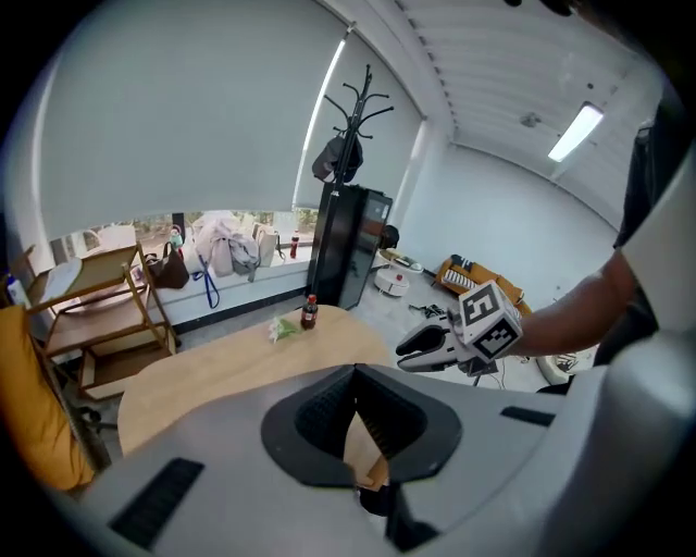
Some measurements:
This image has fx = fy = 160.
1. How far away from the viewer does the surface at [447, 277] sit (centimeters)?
249.7cm
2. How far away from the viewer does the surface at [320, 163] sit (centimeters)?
81.8cm
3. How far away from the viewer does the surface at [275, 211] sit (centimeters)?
116.4cm
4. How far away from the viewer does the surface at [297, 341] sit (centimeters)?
59.6cm
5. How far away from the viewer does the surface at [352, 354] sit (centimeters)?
62.0cm
